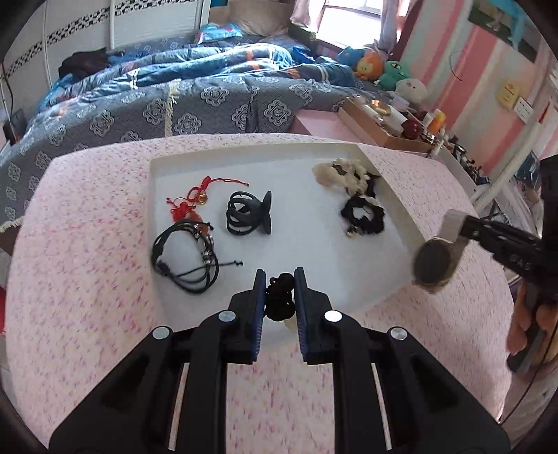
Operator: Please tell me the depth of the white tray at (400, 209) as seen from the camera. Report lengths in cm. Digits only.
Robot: 28.7
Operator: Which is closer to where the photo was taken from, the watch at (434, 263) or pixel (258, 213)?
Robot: watch at (434, 263)
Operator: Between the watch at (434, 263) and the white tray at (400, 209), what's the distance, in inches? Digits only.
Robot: 5.9
